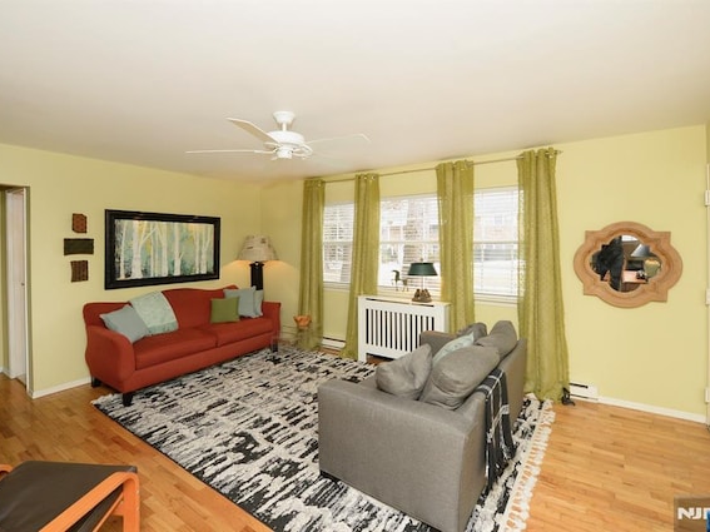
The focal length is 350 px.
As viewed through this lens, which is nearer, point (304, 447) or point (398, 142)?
point (304, 447)

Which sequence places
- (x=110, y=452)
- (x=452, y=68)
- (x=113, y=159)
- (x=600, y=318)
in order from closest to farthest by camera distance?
(x=452, y=68)
(x=110, y=452)
(x=600, y=318)
(x=113, y=159)

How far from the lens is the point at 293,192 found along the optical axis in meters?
5.56

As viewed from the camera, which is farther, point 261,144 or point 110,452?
point 261,144

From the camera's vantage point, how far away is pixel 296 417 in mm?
3116

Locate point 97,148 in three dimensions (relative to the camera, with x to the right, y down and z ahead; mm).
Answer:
(-2651, -1208, 3597)

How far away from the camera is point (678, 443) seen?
8.94ft

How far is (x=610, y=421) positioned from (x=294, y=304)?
410 centimetres

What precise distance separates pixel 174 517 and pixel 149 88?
261cm

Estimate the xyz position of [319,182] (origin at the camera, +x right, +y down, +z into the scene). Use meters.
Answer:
(-0.51, -1.22, 5.12)

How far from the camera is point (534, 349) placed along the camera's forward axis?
142 inches

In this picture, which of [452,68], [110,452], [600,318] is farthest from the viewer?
[600,318]

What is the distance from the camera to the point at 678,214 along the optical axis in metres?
3.10

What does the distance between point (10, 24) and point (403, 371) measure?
262 centimetres

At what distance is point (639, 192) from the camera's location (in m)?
3.25

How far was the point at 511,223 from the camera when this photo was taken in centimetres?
384

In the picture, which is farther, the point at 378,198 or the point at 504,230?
the point at 378,198

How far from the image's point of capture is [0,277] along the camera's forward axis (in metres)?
4.19

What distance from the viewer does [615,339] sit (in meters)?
3.37

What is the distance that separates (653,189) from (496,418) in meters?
2.68

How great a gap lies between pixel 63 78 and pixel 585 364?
479 cm

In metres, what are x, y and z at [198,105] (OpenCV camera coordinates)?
(-1.14, -1.16, 2.54)

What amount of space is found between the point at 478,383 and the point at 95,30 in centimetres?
268
